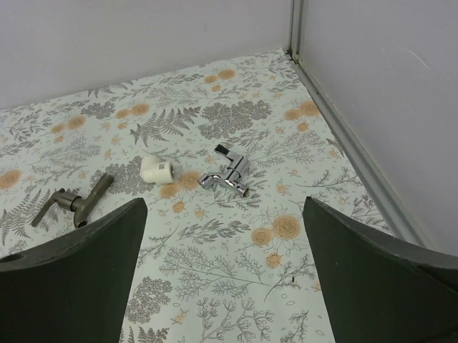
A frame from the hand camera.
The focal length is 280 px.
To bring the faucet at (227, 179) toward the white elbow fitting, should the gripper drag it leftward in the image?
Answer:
yes
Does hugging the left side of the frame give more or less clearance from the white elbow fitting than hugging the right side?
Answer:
less
